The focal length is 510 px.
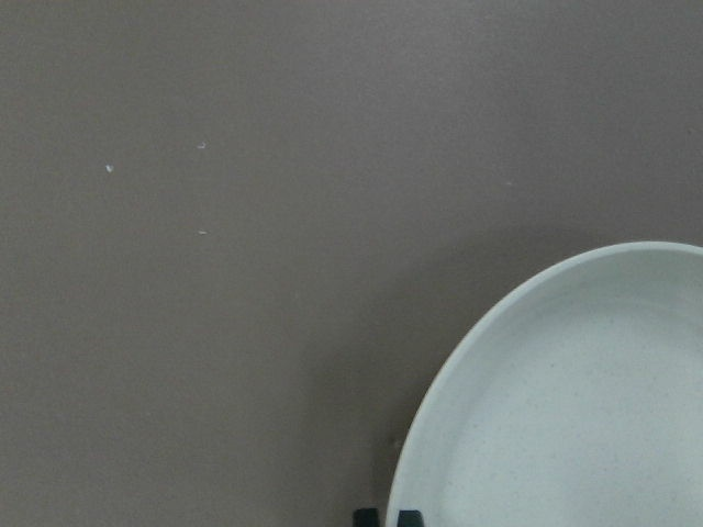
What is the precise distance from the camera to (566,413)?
184 millimetres

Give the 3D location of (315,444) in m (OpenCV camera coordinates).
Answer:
(-0.012, 0.059, 0.170)

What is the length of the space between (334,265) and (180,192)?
58 mm

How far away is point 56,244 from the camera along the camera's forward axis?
0.533ft

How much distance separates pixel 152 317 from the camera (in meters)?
0.17

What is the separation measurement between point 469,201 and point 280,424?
10.6 cm

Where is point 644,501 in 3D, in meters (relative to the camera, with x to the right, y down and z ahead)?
(0.108, 0.087, 0.188)

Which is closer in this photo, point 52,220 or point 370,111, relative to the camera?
point 52,220

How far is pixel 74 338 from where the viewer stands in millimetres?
160

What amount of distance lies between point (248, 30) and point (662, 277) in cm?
17.4

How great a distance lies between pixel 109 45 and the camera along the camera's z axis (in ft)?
0.57

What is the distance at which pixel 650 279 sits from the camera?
184 millimetres

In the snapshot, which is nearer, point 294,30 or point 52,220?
point 52,220

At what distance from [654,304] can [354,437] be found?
121 millimetres

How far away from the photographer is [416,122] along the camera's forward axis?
0.19m

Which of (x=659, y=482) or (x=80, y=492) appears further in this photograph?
(x=659, y=482)

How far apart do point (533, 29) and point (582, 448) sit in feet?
0.55

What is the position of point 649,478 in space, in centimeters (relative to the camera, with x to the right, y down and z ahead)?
(11.1, 7.9, 18.9)

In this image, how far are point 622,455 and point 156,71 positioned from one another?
0.22 meters

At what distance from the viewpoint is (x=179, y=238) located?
170 mm

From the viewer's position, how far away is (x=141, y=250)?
0.549ft
